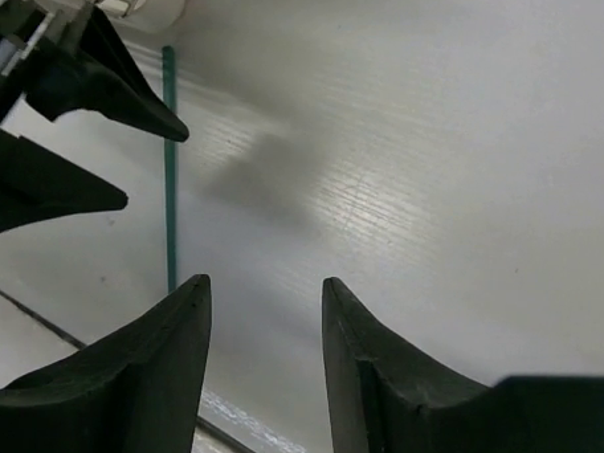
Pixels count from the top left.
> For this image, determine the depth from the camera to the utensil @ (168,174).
roughly 34.8cm
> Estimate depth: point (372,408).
roughly 6.5cm
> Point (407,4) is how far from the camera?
roughly 31.6cm
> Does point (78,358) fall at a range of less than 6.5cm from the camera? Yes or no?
no
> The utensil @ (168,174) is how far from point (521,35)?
roughly 23.2cm
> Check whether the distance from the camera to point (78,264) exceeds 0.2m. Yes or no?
yes
